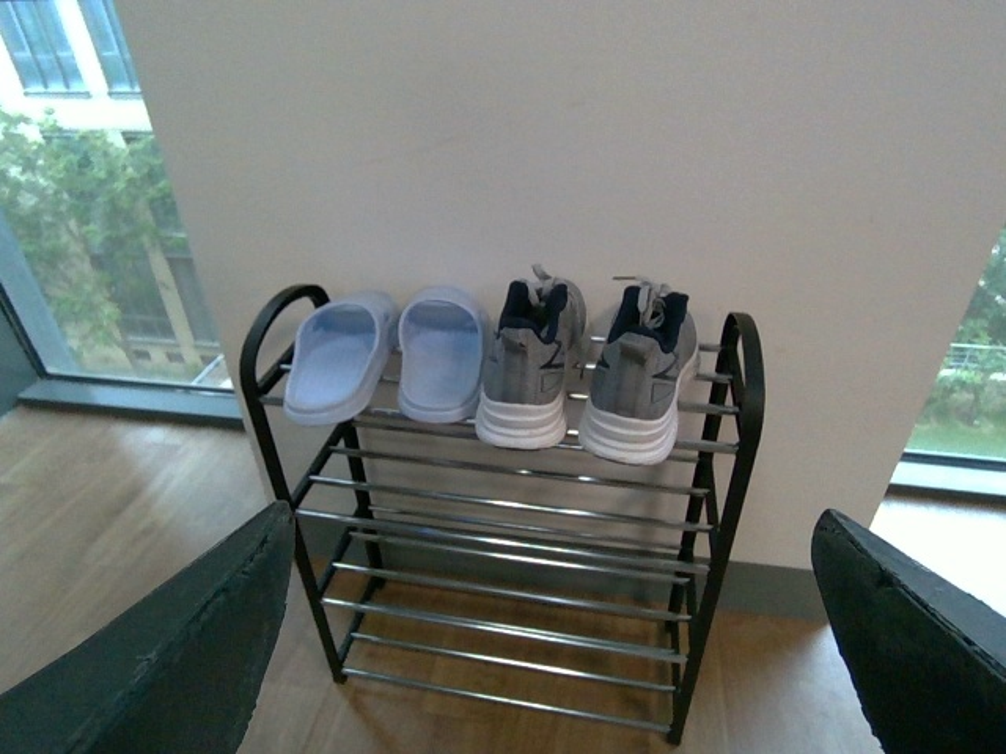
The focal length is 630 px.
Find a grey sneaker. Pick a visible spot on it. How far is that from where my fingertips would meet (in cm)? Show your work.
Where the fingertips would meet: pixel (552, 525), depth ≈ 10.0 cm
Grey sneaker: pixel (543, 321), depth ≈ 53.5 cm
Forward = object depth − fingertip depth = 53.5 − 10.0 = 43.5 cm
Right of the fingertips ≈ 2.6 cm
Down from the fingertips ≈ -7.6 cm
Distance = √(forward² + right² + down²) = √(43.5² + 2.6² + (-7.6)²) = 44.2 cm
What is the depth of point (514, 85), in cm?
54.1
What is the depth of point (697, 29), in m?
0.49
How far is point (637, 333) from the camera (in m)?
0.48
